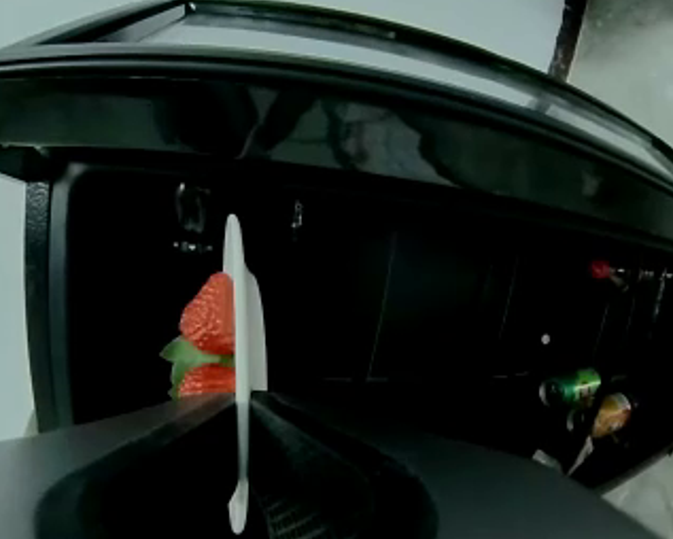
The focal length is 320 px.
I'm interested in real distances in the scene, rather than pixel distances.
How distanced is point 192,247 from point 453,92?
7.73 inches

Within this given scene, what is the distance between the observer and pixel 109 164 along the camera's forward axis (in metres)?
0.151

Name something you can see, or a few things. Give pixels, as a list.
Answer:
- strawberries (206, 329)

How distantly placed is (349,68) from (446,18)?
829 millimetres

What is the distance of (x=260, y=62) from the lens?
0.109 meters

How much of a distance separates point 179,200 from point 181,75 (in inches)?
4.34

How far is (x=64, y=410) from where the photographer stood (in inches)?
6.67

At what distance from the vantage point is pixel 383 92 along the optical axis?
0.125 m

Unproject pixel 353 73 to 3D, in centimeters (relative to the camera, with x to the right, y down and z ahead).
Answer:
(1.0, -8.0, 12.0)

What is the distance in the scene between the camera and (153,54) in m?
0.096

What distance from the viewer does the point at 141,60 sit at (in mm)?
94

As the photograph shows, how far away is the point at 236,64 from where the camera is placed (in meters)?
0.106

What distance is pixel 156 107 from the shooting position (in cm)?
10.9

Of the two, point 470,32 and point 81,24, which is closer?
point 81,24

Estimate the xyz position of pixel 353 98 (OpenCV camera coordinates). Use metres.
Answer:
(0.009, -0.070, 0.124)

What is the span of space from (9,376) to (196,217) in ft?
2.870
